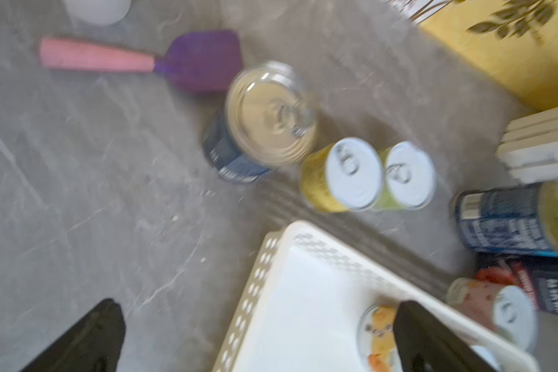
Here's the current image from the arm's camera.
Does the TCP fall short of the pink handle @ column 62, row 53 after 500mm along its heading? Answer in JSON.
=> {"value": false}
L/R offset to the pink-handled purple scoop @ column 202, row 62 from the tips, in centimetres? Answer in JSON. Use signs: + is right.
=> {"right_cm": -6.0}
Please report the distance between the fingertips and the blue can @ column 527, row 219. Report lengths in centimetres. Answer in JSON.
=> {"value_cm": 41.0}
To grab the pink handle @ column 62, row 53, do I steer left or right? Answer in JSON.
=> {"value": "left"}
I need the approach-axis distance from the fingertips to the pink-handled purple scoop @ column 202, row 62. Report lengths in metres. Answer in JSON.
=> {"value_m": 0.278}
